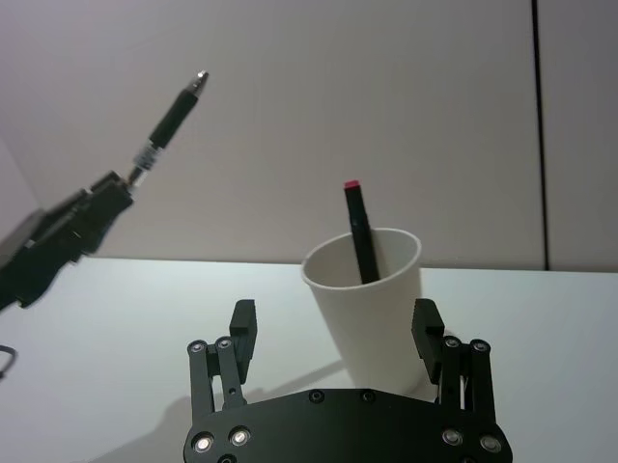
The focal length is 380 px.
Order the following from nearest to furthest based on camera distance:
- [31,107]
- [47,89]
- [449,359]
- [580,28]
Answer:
[449,359]
[580,28]
[47,89]
[31,107]

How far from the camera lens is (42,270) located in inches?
8.22

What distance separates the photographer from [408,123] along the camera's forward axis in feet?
1.248

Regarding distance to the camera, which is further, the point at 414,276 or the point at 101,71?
the point at 101,71

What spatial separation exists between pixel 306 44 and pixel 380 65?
0.273ft

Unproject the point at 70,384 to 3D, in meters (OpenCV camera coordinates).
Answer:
(-0.270, 0.172, 0.423)

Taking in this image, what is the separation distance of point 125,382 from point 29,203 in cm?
60.9

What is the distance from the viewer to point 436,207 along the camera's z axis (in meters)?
0.408

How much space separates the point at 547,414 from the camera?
24.5 centimetres

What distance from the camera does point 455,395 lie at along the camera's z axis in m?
0.132

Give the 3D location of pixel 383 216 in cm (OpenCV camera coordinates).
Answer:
(8.5, -1.8, 44.6)

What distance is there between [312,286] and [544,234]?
0.255m

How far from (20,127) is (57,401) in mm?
594

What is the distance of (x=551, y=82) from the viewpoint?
12.15 inches

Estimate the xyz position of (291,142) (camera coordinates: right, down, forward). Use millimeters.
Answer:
(-24, -108, 458)

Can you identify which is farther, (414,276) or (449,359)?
(414,276)

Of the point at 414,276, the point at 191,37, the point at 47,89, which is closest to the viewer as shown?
the point at 414,276

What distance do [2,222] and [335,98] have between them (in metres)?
0.747

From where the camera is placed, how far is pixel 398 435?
0.103 meters

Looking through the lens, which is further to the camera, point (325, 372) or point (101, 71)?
point (101, 71)

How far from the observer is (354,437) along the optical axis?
0.105 meters

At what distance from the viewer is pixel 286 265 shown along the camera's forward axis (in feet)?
1.813

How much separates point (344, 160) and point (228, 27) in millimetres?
199
